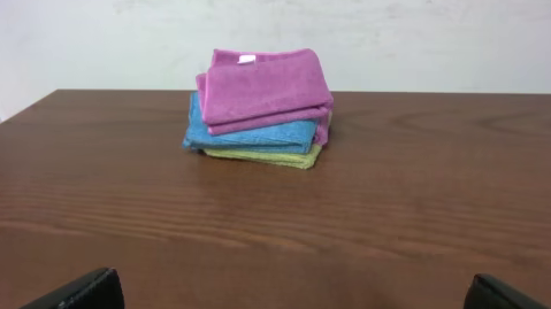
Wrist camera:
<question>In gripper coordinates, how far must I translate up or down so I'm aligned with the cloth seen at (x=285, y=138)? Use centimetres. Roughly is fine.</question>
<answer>down 9</answer>
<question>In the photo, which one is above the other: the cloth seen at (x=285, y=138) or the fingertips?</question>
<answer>the cloth seen at (x=285, y=138)</answer>
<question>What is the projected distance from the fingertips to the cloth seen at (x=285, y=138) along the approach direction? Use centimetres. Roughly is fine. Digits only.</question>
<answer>31</answer>
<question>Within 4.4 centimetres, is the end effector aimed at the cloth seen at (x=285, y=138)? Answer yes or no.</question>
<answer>no</answer>
